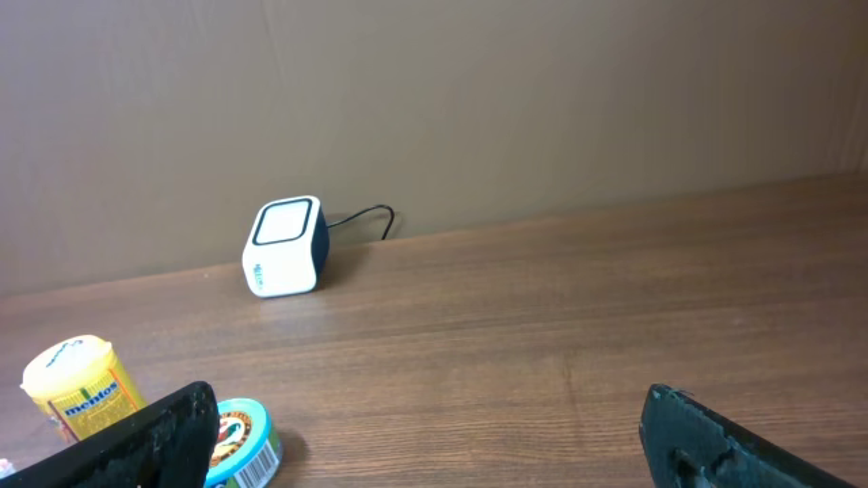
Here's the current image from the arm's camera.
Best lateral move for the gripper to clear the small printed barcode seen at (261,462): right.
For the yellow bottle seen at (79,387) to be centred across the width of the image, it must move to the right.
The yellow bottle seen at (79,387) is the target; the vertical direction the small printed barcode seen at (261,462) needs to travel in the image is up.
